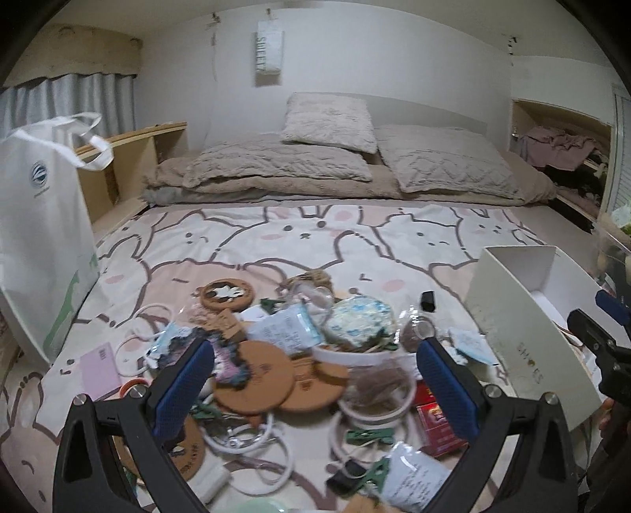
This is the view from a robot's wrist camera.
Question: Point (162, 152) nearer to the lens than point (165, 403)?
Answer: No.

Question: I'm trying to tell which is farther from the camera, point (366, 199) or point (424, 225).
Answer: point (366, 199)

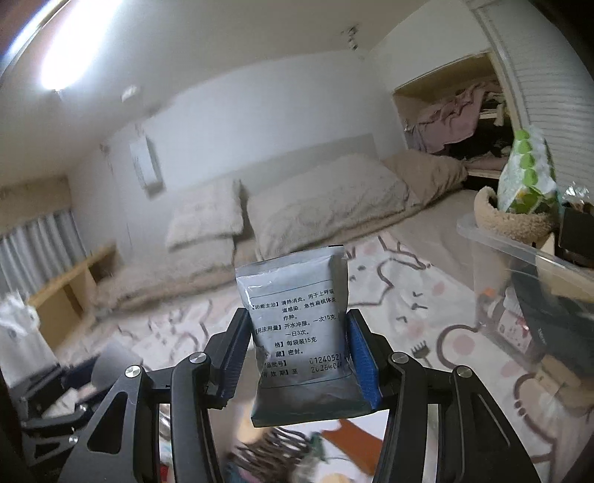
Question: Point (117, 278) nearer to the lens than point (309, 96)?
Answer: Yes.

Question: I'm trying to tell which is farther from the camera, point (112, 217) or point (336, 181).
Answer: point (112, 217)

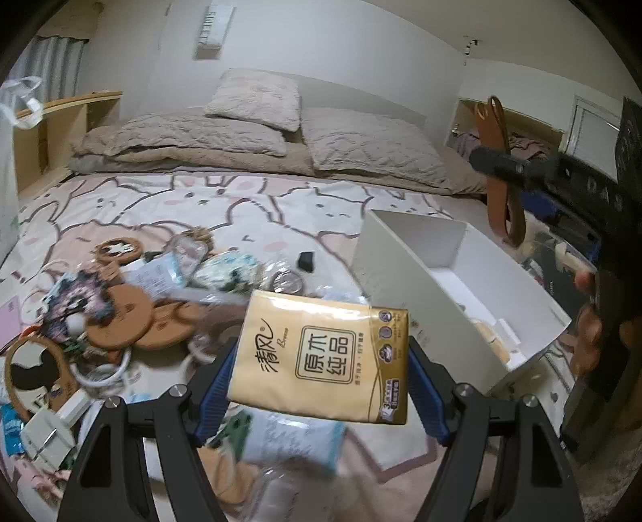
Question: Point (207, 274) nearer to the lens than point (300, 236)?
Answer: Yes.

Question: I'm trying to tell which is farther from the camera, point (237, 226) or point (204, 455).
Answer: point (237, 226)

